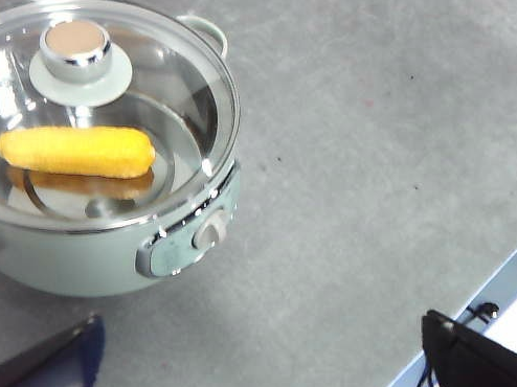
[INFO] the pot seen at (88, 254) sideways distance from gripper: Left 12.6 cm.
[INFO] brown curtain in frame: No.
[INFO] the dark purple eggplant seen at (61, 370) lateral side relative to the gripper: Not in view.
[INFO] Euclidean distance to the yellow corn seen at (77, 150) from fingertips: 31.9 cm.
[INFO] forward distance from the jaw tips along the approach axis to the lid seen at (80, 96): 23.0 cm.
